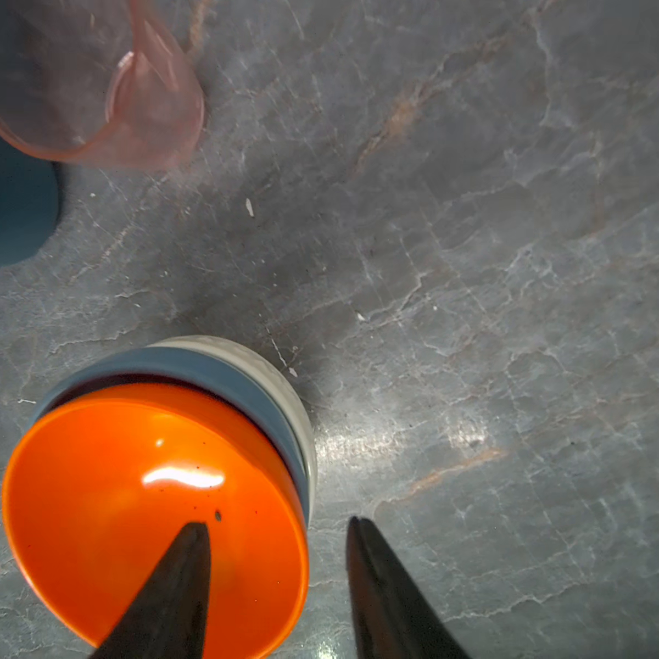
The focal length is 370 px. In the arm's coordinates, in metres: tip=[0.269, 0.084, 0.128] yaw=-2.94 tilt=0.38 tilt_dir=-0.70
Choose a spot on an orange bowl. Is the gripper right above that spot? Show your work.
Orange bowl: pixel (113, 503)
Going straight down, the gripper lands at: (289, 482)
Error right in the image ≈ -0.084 m
Error up in the image ≈ -0.036 m
Image right, in the arm's axes = (cos(yaw), sin(yaw)) = (cos(-2.94), sin(-2.94)) = (-0.980, -0.200)
Image up, in the arm's axes = (-sin(yaw), cos(yaw)) = (0.200, -0.980)
Move = error right × image right + error up × image up = -0.084 × (-0.980, -0.200) + (-0.036) × (0.200, -0.980) = (0.075, 0.052) m
Goal = tip + move = (0.269, 0.084) + (0.075, 0.052) = (0.344, 0.136) m
Distance to move = √(0.075² + 0.052²) = 0.091 m
Lined up (within 0.02 m)? 0.091 ≥ 0.02, so no
